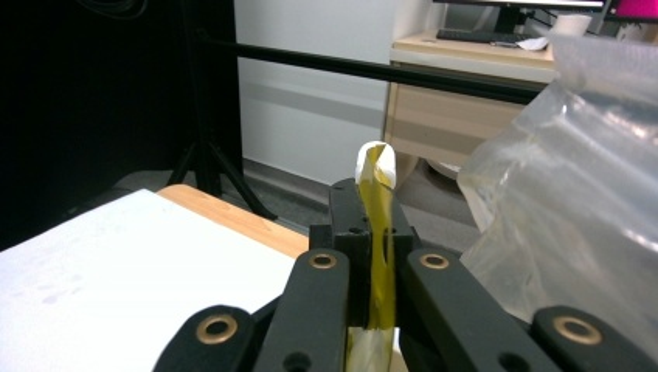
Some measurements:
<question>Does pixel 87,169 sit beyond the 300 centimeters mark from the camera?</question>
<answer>Nope.</answer>
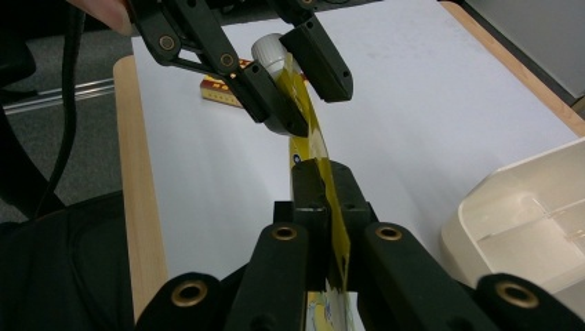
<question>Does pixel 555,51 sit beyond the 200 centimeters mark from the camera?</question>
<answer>Nope.</answer>
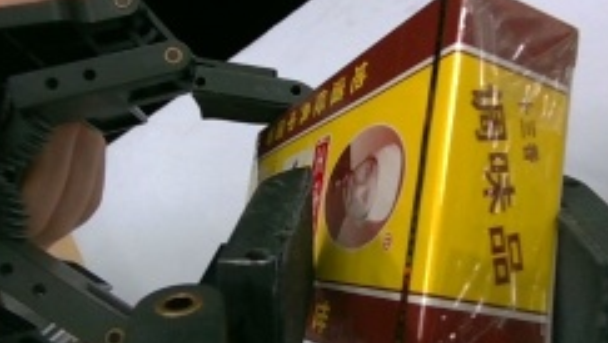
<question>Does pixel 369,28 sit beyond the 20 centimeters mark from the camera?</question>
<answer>Yep.</answer>
